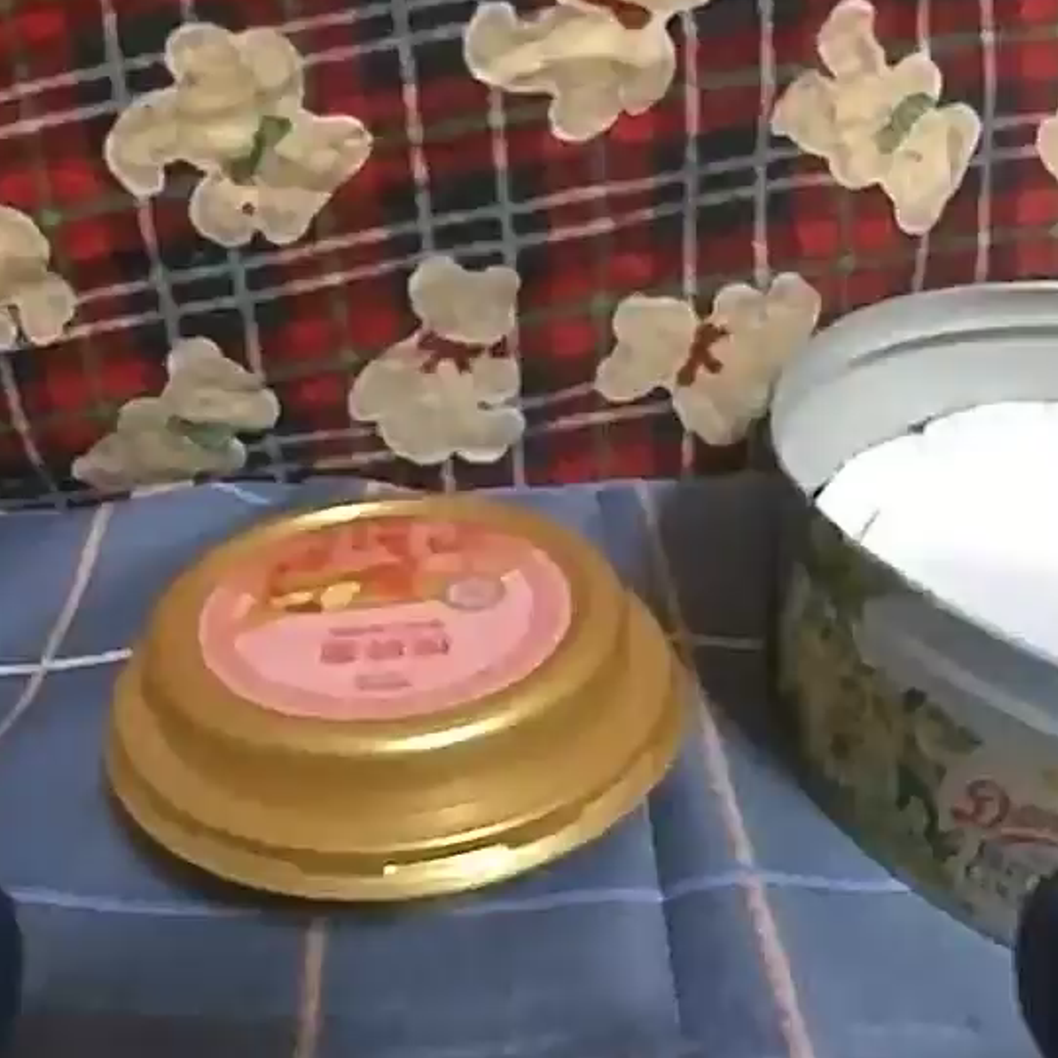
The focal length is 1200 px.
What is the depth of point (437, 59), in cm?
33.1
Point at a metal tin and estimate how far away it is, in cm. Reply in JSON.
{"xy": [378, 697], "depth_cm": 21.7}
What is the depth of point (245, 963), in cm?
22.3
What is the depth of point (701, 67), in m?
0.340
